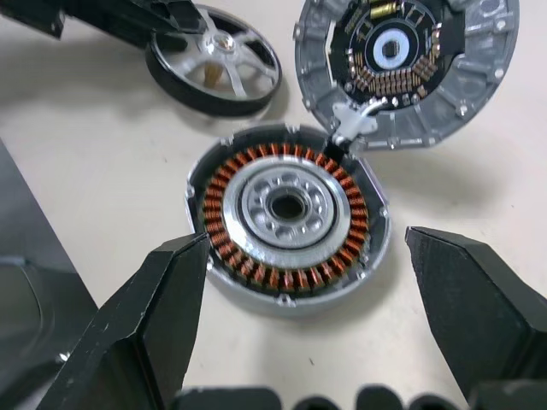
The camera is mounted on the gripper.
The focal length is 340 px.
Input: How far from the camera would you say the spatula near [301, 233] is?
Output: I can't spot any spatula.
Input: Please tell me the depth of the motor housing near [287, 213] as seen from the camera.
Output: about 16cm
